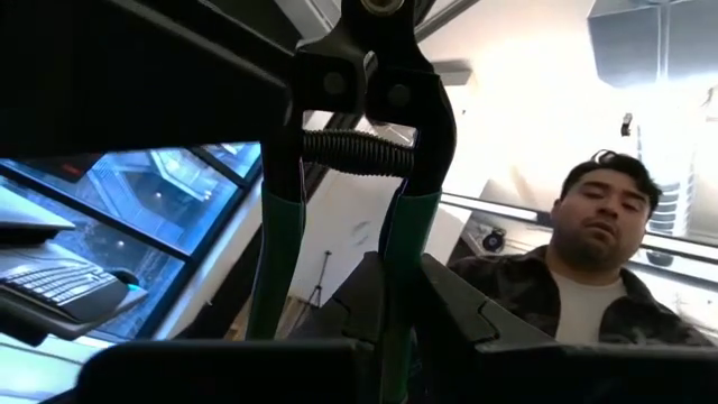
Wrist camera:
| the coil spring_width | 11 millimeters. |
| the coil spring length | 28 millimeters. |
